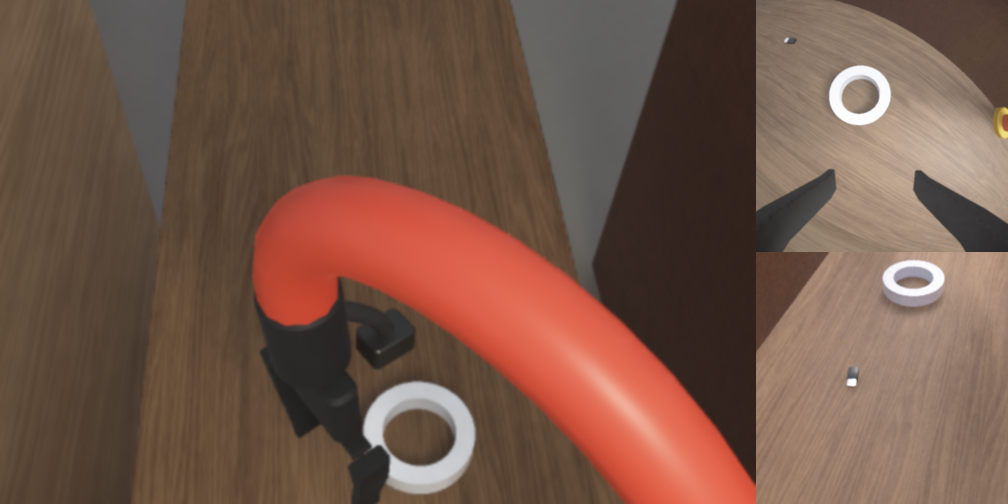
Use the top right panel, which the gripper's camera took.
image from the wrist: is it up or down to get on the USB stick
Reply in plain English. Up, as the camera sees it.
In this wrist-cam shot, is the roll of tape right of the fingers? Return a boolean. False
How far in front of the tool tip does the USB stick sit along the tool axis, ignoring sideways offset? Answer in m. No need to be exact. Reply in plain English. Still 0.13 m.
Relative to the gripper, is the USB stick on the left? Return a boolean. True
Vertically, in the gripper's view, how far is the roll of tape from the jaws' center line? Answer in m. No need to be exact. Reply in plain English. Nudge it 0.15 m up.
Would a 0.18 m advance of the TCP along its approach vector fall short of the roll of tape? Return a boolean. False
